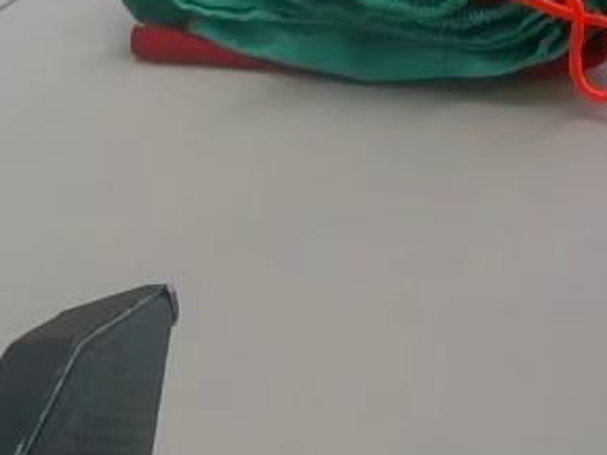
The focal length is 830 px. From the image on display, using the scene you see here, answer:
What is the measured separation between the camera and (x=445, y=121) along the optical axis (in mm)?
359

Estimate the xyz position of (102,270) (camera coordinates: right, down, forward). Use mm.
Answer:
(-64, 14, 270)

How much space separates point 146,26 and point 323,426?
0.842 feet

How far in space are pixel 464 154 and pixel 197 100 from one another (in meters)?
0.12

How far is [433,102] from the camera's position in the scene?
375 millimetres

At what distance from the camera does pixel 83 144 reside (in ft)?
1.12

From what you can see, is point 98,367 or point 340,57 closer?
point 98,367

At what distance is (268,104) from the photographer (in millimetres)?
373

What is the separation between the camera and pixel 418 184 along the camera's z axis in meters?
0.32

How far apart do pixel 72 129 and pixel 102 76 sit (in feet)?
0.17

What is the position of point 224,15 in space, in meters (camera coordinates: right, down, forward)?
(-0.036, -0.098, 0.391)

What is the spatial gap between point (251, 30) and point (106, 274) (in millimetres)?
172

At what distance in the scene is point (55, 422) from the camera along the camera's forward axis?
6.7 cm

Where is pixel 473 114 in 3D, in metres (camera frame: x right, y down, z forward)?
(0.075, -0.050, 0.363)

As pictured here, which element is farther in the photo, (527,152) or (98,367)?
(527,152)

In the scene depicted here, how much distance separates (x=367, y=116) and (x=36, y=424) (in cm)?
30.8

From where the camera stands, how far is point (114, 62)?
0.41 metres

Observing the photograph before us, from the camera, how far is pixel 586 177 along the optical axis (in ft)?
1.05

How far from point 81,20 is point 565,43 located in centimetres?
25.3

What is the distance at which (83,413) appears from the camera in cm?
7.3
